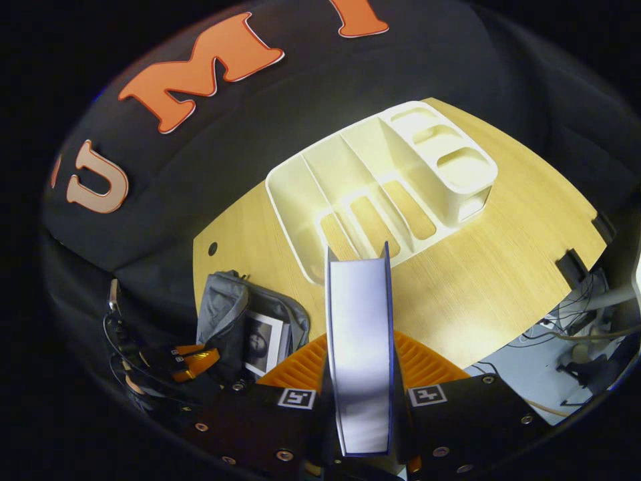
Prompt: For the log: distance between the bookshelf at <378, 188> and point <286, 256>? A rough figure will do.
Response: 28 centimetres

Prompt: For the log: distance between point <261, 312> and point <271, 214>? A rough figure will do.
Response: 31 centimetres

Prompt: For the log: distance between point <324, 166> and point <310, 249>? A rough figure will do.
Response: 18 centimetres

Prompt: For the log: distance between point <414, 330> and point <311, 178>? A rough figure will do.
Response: 37 centimetres

